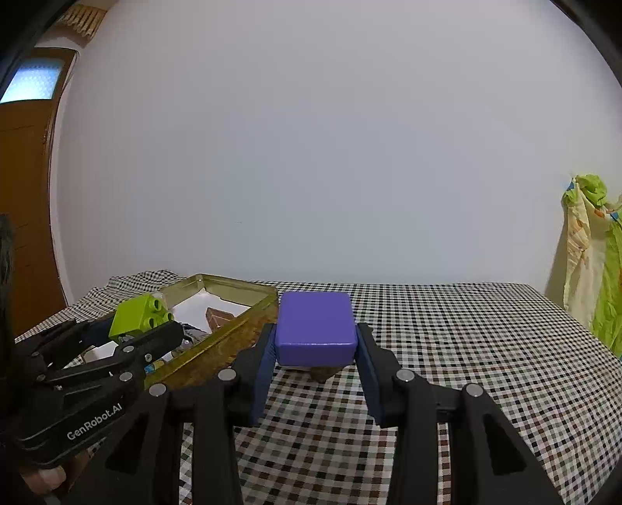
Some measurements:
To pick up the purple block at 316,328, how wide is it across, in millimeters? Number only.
39

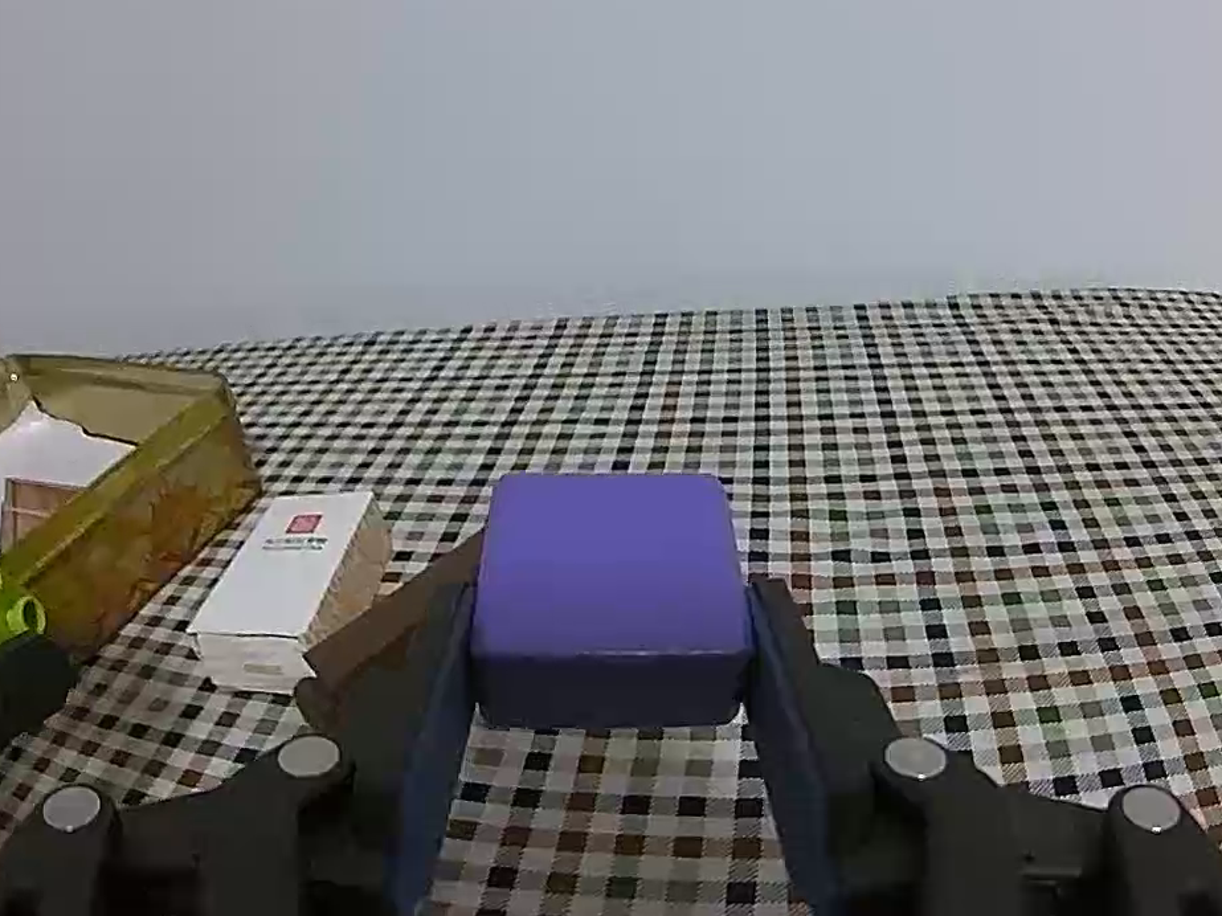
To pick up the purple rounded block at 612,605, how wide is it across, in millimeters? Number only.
39

